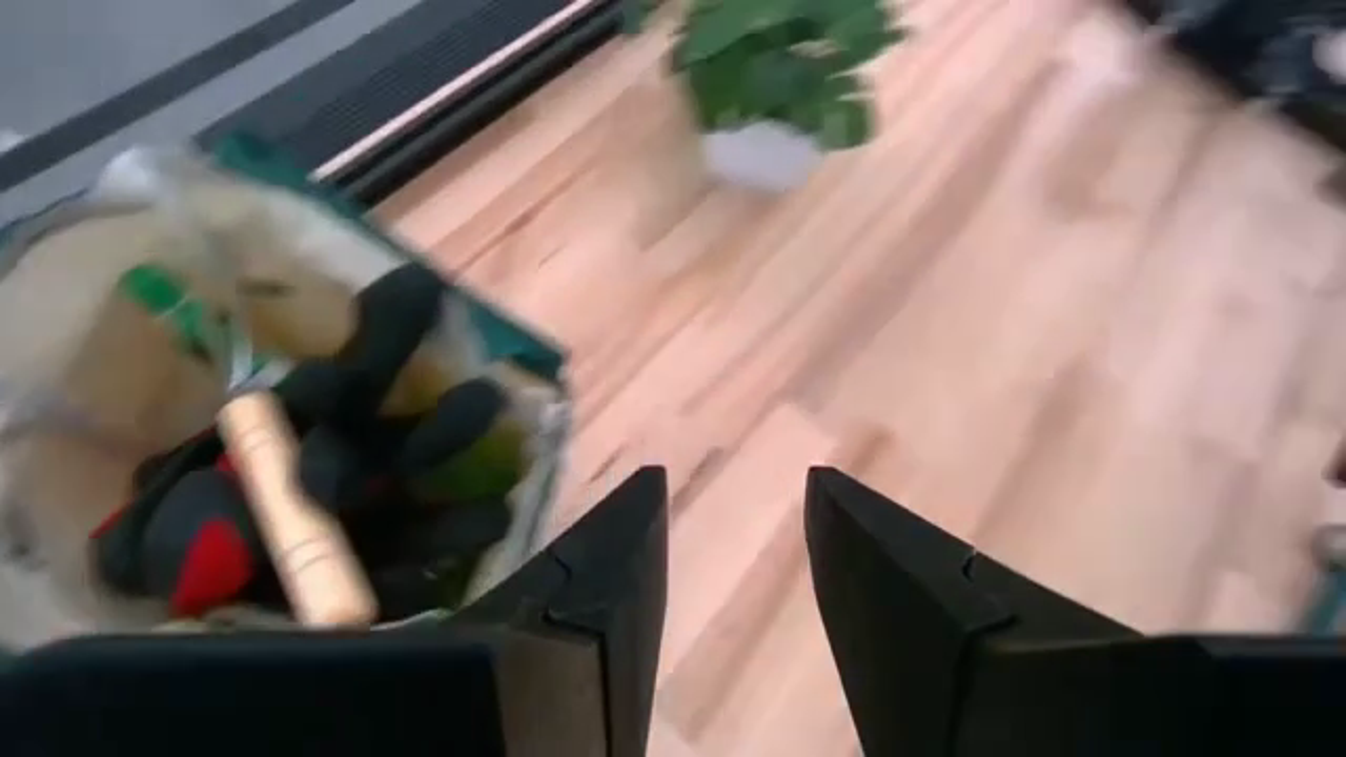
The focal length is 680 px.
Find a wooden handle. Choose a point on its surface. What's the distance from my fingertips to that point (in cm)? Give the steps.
Where the fingertips would meet: at (741, 504), depth ≈ 11.0 cm
Wooden handle: at (324, 581), depth ≈ 19.4 cm
Forward = object depth − fingertip depth = 19.4 − 11.0 = 8.4 cm
Right of the fingertips ≈ -11.2 cm
Down from the fingertips ≈ 3.7 cm
Total distance = √(forward² + right² + down²) = √(8.4² + (-11.2)² + 3.7²) = 14.5 cm
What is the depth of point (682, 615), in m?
0.34
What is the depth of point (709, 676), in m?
0.33
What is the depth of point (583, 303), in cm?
39.8
